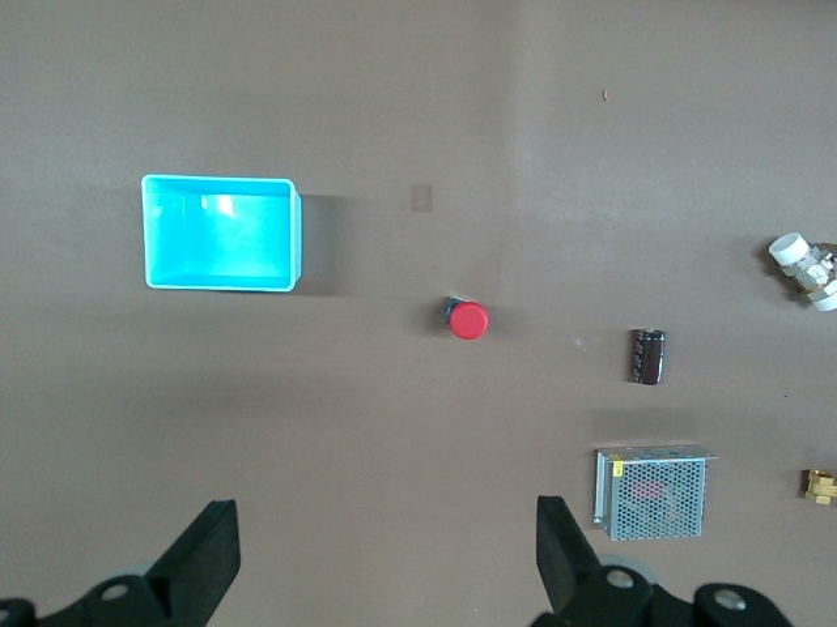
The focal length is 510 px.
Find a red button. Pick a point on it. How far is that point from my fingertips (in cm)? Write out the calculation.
Where the fingertips would meet: at (390, 510), depth ~ 16.4 cm
Red button: at (468, 316), depth ~ 50.7 cm
Ahead = object depth - fingertip depth = 50.7 - 16.4 = 34.3 cm
Right of the fingertips ~ 5.6 cm
Down from the fingertips ~ -6.5 cm
Total distance = sqrt(ahead**2 + right**2 + down**2) = sqrt(34.3**2 + 5.6**2 + (-6.5)**2) = 35.4 cm
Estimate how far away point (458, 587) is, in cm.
62.5
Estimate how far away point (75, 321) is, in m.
0.558
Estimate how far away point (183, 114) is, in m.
0.534
